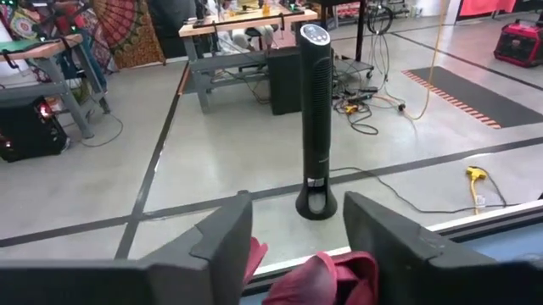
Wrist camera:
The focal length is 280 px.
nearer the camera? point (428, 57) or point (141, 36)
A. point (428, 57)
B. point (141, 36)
A. point (428, 57)

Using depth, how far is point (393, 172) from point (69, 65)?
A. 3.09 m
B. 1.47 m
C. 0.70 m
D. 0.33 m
A. 3.09 m

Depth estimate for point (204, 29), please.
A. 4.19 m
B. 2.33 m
B. 2.33 m

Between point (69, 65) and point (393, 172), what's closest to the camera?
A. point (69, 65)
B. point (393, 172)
B. point (393, 172)

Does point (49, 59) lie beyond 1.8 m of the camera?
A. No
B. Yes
B. Yes

